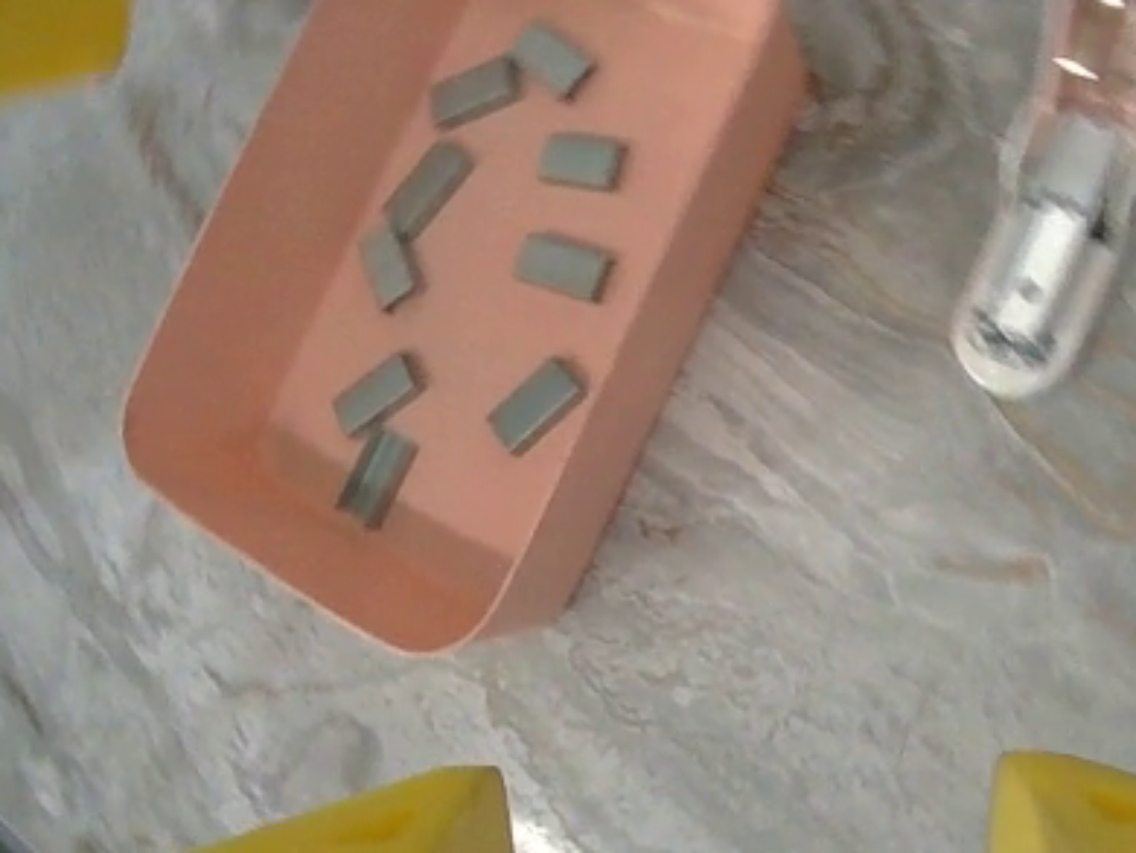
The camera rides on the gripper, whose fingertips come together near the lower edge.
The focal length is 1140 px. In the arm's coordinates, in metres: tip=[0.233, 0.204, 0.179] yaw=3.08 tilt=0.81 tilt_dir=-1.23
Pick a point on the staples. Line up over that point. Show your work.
Staples: pixel (566, 266)
Where the gripper would land: (1041, 751)
Gap right in the picture ≈ -0.111 m
Gap up in the picture ≈ 0.123 m
Picture right, in the arm's axes = (cos(yaw), sin(yaw)) = (cos(3.08), sin(3.08)) = (-0.998, 0.062)
Picture up, in the arm's axes = (-sin(yaw), cos(yaw)) = (-0.062, -0.998)
Move = gap right * picture right + gap up * picture up = -0.111 * (-0.998, 0.062) + 0.123 * (-0.062, -0.998) = (0.103, -0.130) m
Target = tip + move = (0.233, 0.204) + (0.103, -0.130) = (0.336, 0.074) m
Length of the move = sqrt(0.103^2 + (-0.130)^2) = 0.166 m
Lined up to begin with (within 0.02 m)? 0.166 >= 0.02, so no
